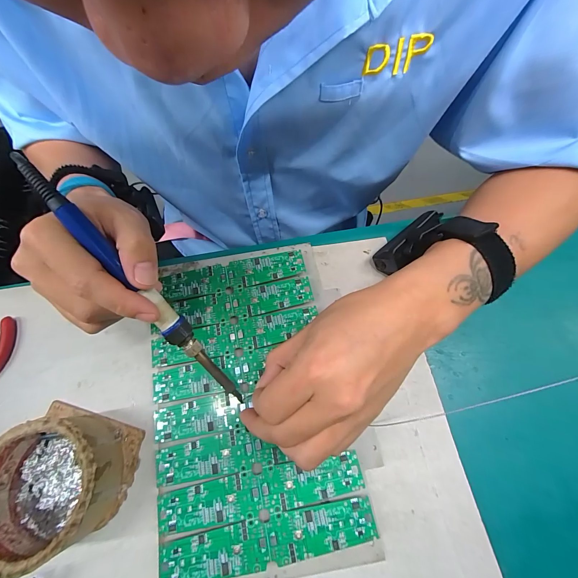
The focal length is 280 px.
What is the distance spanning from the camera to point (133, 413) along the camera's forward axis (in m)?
0.23

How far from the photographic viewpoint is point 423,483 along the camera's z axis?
0.22m

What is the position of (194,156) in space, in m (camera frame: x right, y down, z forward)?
(-0.097, -0.135, 0.280)

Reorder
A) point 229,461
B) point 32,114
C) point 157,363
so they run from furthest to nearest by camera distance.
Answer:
point 32,114, point 157,363, point 229,461

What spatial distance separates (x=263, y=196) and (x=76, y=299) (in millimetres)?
229

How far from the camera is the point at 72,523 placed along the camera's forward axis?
170 mm

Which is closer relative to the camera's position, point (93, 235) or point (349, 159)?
point (93, 235)

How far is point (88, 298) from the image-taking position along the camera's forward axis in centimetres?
16.6

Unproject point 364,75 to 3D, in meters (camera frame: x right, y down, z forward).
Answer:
(0.056, -0.160, 0.212)

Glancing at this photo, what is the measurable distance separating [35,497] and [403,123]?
419mm

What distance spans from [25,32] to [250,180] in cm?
20.2

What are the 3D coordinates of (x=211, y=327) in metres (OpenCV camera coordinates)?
(-0.070, 0.034, 0.251)

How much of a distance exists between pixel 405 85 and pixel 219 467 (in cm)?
33.0

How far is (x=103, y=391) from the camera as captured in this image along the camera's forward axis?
0.24 metres

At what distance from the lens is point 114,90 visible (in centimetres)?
22.5

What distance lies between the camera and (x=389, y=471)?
223 mm

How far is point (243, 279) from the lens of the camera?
0.27 metres

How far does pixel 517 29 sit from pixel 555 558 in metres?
0.35

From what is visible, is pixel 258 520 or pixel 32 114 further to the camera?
pixel 32 114

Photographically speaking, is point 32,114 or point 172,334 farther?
point 32,114

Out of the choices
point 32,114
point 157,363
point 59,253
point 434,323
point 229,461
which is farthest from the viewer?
point 32,114

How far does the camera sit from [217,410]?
0.23m

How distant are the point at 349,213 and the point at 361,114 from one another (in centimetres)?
15.9
